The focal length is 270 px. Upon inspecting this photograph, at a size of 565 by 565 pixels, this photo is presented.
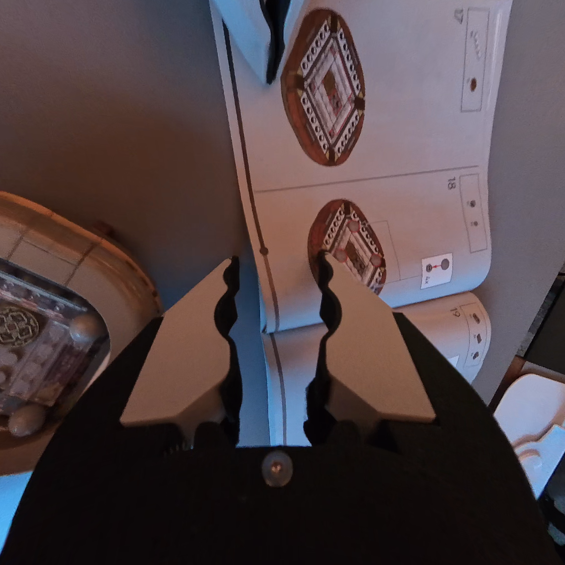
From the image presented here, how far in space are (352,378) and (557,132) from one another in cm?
27.6

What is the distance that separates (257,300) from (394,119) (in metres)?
0.140

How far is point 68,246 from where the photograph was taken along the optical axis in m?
0.087

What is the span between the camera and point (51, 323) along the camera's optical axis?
96mm

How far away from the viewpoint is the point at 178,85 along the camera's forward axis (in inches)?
5.01

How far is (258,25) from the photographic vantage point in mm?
105

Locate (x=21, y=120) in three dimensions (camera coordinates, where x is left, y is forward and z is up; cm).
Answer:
(11.1, 11.3, 6.9)

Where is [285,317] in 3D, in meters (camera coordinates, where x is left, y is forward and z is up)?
(-0.002, 0.166, -0.022)

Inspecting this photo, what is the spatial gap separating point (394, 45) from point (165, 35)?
4.91 inches

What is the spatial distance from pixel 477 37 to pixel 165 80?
19.2 cm

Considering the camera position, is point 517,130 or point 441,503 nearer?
point 441,503

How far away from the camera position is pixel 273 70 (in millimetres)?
129

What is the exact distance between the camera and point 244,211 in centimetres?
14.9

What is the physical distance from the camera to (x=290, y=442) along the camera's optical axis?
19.1 cm

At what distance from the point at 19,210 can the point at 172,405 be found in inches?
3.11

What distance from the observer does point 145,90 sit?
0.406 feet

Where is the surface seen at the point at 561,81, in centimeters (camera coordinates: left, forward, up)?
(-20.4, 19.7, 14.7)

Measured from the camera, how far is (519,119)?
0.193 m

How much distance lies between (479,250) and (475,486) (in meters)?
0.192

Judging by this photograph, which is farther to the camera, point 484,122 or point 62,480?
point 484,122

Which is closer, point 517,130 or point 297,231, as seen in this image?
point 297,231

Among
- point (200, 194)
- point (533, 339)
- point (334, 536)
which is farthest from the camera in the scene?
point (533, 339)

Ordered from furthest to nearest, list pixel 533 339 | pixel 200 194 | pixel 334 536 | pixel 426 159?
pixel 533 339, pixel 426 159, pixel 200 194, pixel 334 536
